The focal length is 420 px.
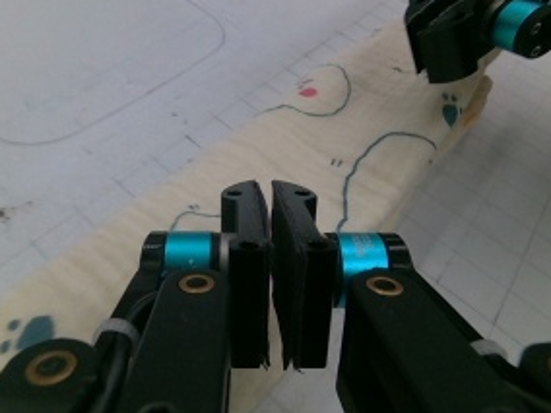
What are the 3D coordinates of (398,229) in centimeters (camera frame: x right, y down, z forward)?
(5.2, 1.0, 18.9)

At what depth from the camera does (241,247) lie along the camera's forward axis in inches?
3.03

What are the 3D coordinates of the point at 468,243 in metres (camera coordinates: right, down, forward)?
(0.083, 0.016, 0.195)

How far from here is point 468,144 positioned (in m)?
0.236

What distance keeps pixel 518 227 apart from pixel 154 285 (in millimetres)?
189

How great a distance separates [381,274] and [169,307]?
0.037m

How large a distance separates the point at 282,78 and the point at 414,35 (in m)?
0.089

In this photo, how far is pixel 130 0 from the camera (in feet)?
0.784

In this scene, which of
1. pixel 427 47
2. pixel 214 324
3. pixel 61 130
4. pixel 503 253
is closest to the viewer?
pixel 214 324

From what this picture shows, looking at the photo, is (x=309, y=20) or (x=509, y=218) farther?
(x=309, y=20)

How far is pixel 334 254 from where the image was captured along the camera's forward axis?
7.8 centimetres

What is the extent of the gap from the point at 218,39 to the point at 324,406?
194 millimetres

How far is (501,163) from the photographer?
9.20 inches

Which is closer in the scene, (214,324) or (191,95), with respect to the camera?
(214,324)

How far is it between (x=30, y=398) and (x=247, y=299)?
0.039m

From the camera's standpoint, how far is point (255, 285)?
0.255ft

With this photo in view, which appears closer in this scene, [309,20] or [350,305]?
[350,305]

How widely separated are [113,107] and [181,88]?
0.119ft

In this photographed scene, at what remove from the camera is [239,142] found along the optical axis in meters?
0.173

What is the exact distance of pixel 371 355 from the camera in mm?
65

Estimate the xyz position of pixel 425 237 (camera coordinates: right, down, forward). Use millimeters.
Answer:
(64, 13, 190)

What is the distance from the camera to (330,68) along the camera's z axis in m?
0.210

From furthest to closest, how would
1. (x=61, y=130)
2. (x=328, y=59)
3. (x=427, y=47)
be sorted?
(x=328, y=59) → (x=61, y=130) → (x=427, y=47)
